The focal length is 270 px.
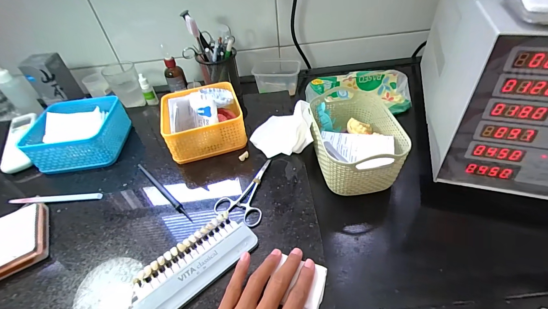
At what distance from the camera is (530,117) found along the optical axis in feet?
0.998

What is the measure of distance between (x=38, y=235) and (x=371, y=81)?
1.972 feet

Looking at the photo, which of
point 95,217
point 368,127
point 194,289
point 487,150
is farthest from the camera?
point 368,127

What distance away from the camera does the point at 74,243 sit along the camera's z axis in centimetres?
36.6

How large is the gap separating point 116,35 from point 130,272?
1.983 ft

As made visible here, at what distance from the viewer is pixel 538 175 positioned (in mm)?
333

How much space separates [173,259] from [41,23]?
0.889m

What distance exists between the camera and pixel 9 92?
1.844 ft

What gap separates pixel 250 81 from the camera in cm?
69.3

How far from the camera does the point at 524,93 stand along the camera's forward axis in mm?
295

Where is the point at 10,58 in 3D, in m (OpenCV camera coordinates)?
(-0.607, -0.221, 0.624)

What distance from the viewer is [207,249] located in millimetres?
335

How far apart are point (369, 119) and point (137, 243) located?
1.323ft

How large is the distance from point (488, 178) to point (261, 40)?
0.538 metres

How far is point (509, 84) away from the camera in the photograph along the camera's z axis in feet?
0.966

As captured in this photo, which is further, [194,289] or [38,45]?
[38,45]

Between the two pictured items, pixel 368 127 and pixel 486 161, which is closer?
pixel 486 161

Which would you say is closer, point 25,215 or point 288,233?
point 288,233

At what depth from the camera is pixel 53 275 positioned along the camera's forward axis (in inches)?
13.20

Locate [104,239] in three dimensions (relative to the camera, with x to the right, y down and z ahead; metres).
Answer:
(-0.228, 0.114, 0.365)

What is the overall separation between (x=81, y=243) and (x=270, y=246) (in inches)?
10.08

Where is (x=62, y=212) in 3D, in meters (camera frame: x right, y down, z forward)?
(-0.318, 0.088, 0.407)

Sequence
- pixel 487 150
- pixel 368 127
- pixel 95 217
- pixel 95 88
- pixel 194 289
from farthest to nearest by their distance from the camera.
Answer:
pixel 95 88
pixel 368 127
pixel 95 217
pixel 487 150
pixel 194 289
